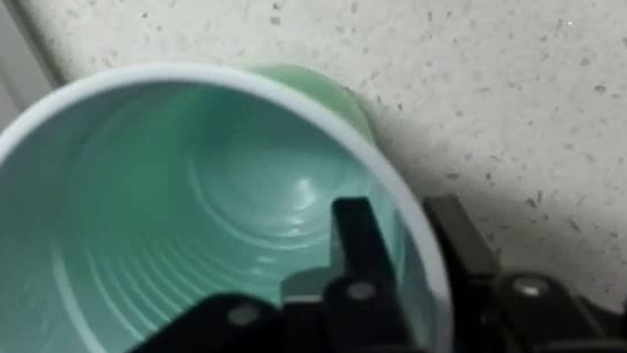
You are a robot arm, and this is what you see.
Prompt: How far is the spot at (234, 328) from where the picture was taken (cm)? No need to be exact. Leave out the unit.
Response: 12

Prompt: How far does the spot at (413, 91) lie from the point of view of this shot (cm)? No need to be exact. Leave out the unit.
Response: 26

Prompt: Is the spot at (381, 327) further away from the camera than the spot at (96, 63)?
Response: No.

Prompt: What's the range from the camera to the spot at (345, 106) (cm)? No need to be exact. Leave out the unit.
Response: 26

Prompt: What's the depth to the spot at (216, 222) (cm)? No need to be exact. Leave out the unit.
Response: 24

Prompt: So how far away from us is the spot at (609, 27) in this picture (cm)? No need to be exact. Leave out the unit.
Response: 26

